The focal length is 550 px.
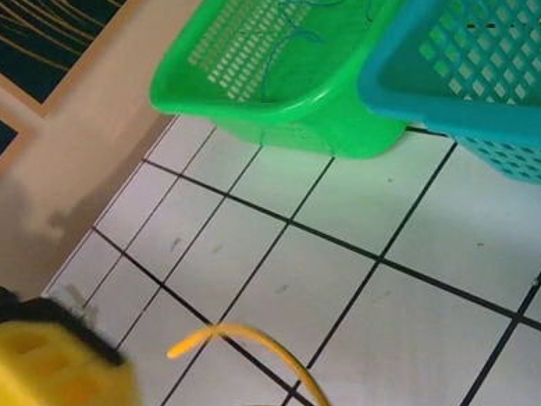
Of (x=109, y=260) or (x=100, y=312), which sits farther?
(x=109, y=260)

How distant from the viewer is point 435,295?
0.307m

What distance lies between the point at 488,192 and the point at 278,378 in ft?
0.571

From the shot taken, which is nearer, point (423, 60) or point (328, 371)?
point (423, 60)

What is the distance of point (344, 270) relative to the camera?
1.195ft

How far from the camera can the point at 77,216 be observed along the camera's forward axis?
72.4 cm

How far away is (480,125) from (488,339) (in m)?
0.119

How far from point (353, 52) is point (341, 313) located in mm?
158

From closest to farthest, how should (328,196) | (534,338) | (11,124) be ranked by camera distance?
(534,338), (328,196), (11,124)

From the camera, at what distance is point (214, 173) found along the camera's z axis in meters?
0.547

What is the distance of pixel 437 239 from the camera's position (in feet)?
1.080

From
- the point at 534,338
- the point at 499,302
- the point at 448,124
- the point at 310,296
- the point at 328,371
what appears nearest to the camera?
the point at 448,124

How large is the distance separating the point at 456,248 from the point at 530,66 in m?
0.118

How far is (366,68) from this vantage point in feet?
0.946

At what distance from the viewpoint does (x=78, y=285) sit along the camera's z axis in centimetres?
59.6

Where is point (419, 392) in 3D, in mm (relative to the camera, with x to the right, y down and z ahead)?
(78, 100, 279)

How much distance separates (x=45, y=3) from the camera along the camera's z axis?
65.8 centimetres

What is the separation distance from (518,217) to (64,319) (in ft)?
0.820

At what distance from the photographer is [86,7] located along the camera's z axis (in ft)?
2.239

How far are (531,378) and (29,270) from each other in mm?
628

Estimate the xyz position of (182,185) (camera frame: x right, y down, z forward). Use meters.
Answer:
(-0.090, -0.017, 0.574)

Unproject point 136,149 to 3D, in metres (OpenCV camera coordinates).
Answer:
(-0.176, -0.070, 0.741)

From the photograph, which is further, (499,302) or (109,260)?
(109,260)
